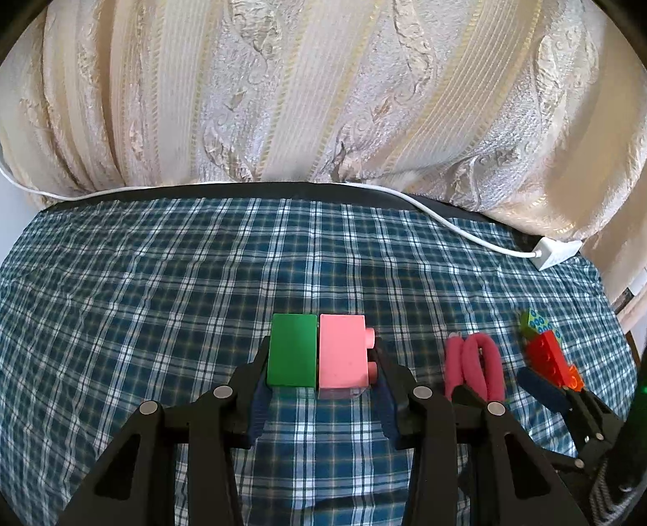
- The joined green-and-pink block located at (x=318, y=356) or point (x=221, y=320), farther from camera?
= point (x=221, y=320)
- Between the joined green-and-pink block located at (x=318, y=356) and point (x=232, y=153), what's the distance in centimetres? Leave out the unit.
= 30.2
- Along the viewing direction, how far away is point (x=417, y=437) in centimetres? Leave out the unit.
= 6.1
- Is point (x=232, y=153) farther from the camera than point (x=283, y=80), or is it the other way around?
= point (x=232, y=153)
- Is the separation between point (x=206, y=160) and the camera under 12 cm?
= no
